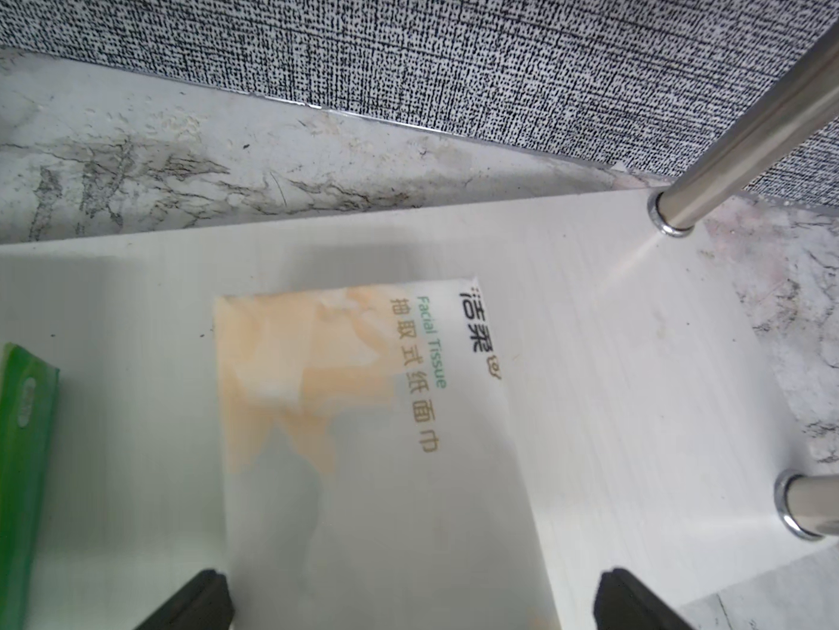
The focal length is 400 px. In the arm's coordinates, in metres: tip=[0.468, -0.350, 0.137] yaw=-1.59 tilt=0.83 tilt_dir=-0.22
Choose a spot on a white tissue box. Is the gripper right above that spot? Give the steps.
White tissue box: at (379, 492)
Spot straight below the gripper: (400, 583)
Gap right in the image ≈ -0.005 m
Gap up in the image ≈ 0.020 m
Image right, in the arm's axes = (cos(yaw), sin(yaw)) = (cos(-1.59), sin(-1.59)) = (-0.019, -1.000)
Image up, in the arm's axes = (-sin(yaw), cos(yaw)) = (1.000, -0.019)
Move = gap right × image right + gap up × image up = -0.005 × (-0.019, -1.000) + 0.020 × (1.000, -0.019) = (0.020, 0.005) m
Target = tip + move = (0.468, -0.350) + (0.020, 0.005) = (0.488, -0.345) m
Distance to move = √(0.020² + 0.005²) = 0.021 m
Lined up (within 0.02 m)? 0.021 ≥ 0.02, so no
